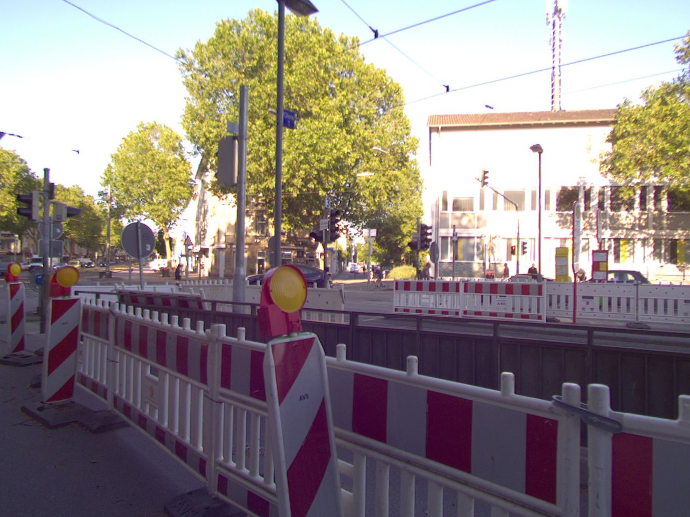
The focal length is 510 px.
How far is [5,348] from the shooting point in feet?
28.8

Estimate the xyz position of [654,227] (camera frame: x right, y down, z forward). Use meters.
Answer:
(22.12, -2.11, 36.77)

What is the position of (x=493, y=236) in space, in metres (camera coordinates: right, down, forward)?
(11.22, -1.61, 38.69)

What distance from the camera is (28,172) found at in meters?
71.5

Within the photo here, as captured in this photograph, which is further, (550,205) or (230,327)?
(550,205)

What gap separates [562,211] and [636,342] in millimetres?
32608

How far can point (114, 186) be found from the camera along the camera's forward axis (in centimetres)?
5999

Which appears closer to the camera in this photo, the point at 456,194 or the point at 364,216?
the point at 456,194

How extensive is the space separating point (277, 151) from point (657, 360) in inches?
281

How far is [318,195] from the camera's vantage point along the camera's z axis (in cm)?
4468

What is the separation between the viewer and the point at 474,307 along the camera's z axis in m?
14.9

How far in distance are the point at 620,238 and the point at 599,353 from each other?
32.1 m

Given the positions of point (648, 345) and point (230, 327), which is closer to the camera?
point (230, 327)

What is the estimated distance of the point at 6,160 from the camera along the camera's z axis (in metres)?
70.6

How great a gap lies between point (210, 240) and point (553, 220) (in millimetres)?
38937

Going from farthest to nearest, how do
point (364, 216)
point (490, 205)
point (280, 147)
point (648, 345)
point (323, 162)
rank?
point (364, 216), point (490, 205), point (323, 162), point (648, 345), point (280, 147)

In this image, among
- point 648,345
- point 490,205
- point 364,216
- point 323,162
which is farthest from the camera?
point 364,216

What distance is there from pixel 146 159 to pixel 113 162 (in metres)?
6.38

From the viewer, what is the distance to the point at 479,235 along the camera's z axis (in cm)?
3884

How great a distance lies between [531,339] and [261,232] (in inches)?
1805

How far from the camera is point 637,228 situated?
121 ft

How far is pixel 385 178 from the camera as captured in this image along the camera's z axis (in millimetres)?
47456

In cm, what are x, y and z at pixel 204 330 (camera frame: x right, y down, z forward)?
(-174, 86, 628)
